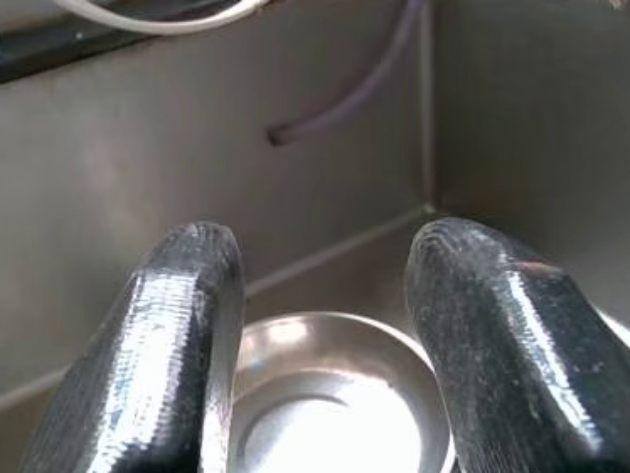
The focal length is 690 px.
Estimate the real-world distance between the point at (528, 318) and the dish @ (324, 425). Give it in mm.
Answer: The distance is about 390 millimeters.
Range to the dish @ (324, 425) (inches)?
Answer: Looks like 17.4 inches.
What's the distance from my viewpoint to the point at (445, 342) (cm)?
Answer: I'd estimate 8.8 centimeters.
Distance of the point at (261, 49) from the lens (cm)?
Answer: Maybe 45.4 centimeters.
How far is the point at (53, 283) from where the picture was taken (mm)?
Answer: 450 millimeters.
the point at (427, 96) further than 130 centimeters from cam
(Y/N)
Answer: N
